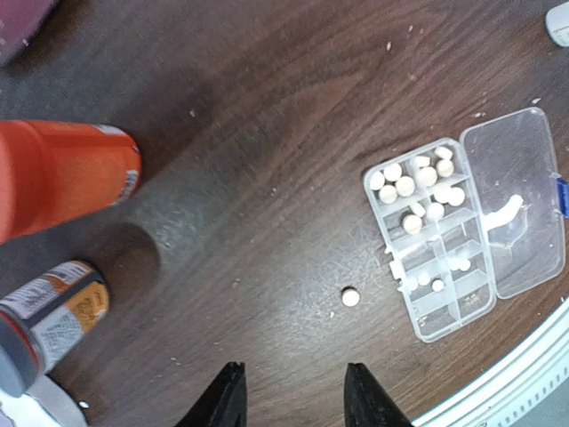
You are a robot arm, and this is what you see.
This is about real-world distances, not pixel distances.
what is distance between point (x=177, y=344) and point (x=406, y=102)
Around 23.8 cm, point to point.
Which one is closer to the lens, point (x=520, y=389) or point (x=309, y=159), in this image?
Point (x=309, y=159), by the look of it.
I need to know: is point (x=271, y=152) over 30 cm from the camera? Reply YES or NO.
NO
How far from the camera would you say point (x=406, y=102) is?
Approximately 16.7 cm.
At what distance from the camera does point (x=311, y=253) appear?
The camera is 19.0 cm from point (x=311, y=253).
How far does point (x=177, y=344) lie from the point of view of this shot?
That's 20.9 cm.
